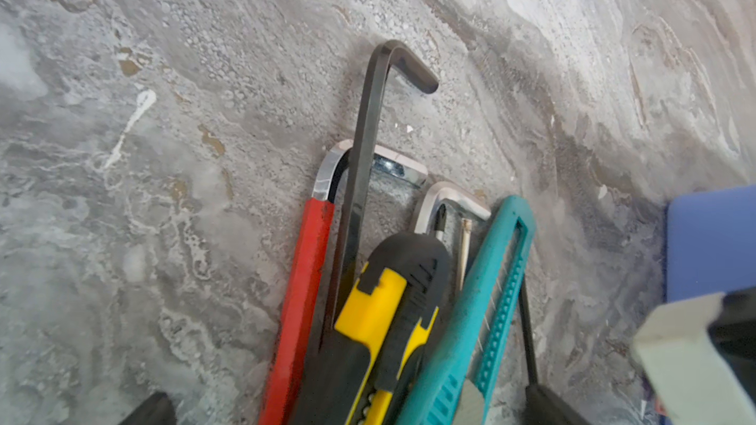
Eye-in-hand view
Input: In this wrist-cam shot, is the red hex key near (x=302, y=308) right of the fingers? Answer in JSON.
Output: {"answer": false}
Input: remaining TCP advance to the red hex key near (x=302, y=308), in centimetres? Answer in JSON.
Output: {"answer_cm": 3.8}
